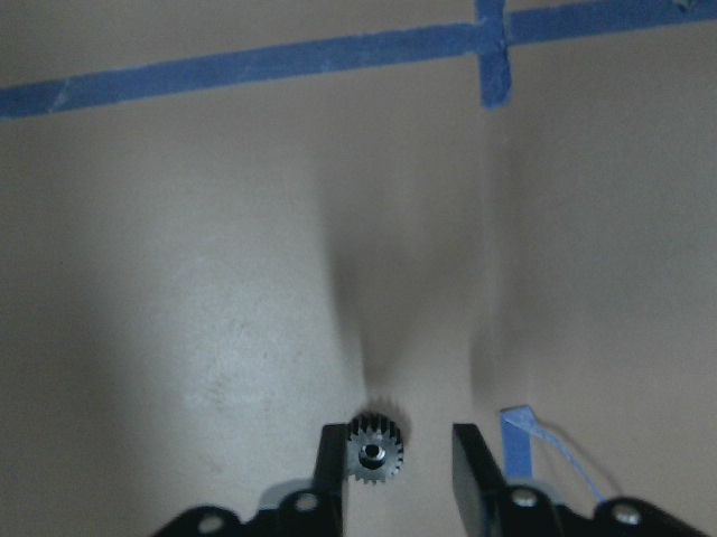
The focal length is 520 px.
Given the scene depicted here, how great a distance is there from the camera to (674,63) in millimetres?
163

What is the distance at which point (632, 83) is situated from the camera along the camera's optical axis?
0.164m

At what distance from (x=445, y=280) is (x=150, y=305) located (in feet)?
0.339

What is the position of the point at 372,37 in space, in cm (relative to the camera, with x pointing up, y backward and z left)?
(7.4, -16.4, -0.4)

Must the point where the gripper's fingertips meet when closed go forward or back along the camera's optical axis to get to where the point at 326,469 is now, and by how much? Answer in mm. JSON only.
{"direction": "back", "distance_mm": 31}

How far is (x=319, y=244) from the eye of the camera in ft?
0.581

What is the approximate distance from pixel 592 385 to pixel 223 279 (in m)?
0.135

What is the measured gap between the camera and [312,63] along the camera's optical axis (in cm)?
16.6

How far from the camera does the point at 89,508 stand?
0.653ft

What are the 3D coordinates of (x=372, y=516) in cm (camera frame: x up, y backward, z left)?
(-9.3, -19.6, -0.5)

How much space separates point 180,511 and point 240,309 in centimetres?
8.4

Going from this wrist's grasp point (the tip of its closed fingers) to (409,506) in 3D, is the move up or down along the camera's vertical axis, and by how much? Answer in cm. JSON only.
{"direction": "down", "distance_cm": 3.1}

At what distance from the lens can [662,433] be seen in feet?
0.612

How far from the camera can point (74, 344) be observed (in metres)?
0.187

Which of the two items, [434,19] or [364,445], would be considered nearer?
[434,19]

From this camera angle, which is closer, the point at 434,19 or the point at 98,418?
the point at 434,19

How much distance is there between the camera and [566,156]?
0.555 feet

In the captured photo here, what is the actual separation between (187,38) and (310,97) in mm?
43

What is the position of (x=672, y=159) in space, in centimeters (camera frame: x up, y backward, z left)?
(3.6, -16.9, -10.2)

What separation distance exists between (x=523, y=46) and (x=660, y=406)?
0.133 m

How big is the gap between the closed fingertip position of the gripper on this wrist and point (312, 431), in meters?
0.042

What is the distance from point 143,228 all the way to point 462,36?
0.401 feet

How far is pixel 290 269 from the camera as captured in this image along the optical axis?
0.179 metres

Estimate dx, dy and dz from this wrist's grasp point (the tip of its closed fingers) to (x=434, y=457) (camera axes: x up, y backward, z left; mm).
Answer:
(-11, -30, -15)
